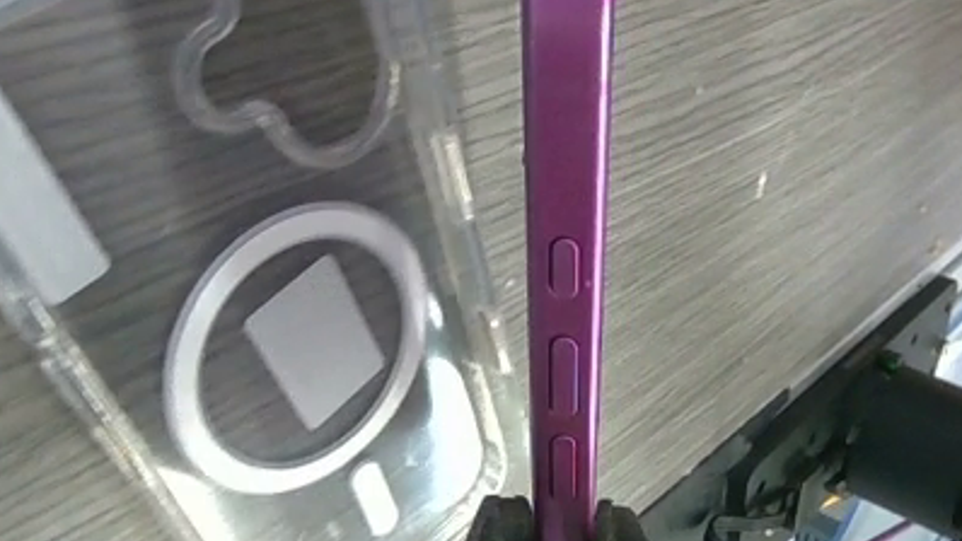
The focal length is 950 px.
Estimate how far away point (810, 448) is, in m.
0.391
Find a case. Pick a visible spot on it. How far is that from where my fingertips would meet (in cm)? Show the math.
Where the fingertips would meet: at (563, 520), depth ≈ 14.9 cm
Case: at (221, 218), depth ≈ 14.8 cm
Forward = object depth − fingertip depth = 14.8 − 14.9 = -0.1 cm
Right of the fingertips ≈ -5.4 cm
Down from the fingertips ≈ -4.7 cm
Straight-line distance = √(forward² + right² + down²) = √((-0.1)² + (-5.4)² + (-4.7)²) = 7.2 cm
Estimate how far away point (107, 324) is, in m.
0.140
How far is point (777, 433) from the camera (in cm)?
36.6
